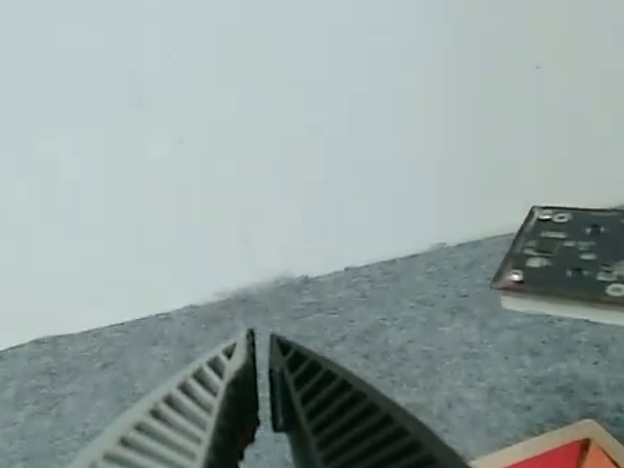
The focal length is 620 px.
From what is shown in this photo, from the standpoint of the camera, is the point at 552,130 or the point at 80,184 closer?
the point at 80,184

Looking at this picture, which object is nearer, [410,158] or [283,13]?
[283,13]

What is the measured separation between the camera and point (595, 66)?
472 mm

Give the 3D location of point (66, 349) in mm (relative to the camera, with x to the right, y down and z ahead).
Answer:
(-171, 81, 438)

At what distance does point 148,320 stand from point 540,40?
350 millimetres

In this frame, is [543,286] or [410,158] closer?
[543,286]

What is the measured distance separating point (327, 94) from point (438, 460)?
373 mm

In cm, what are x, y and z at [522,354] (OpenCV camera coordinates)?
(12.3, 7.0, 36.1)

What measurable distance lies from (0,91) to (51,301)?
14.8cm

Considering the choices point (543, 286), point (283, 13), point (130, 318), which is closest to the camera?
point (543, 286)

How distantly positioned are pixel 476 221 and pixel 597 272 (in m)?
0.36

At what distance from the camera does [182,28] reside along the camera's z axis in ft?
1.30

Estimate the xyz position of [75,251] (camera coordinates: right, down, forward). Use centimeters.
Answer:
(-16.5, 1.3, 43.9)

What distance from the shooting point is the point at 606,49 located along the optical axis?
468 millimetres

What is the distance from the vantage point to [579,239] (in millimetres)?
161

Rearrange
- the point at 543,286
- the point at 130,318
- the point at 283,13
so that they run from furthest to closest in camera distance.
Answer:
the point at 130,318, the point at 283,13, the point at 543,286

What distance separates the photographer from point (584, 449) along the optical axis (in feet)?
0.92

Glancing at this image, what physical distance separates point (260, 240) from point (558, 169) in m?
0.25

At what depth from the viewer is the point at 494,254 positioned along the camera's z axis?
47.2cm

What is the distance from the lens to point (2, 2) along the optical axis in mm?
370

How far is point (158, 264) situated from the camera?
45.5cm

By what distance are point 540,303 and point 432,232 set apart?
1.138 ft

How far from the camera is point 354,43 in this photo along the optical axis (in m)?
0.42
